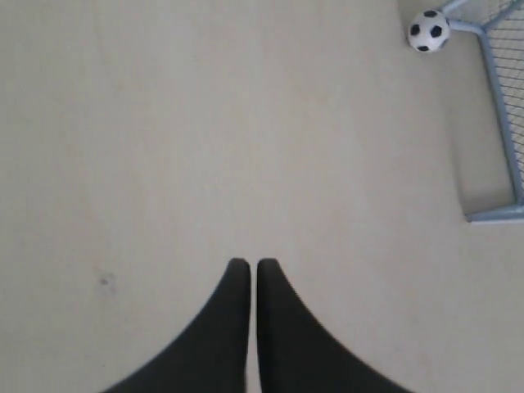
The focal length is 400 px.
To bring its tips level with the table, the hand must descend 148mm.
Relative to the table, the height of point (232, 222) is 0mm.
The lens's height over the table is 258mm.
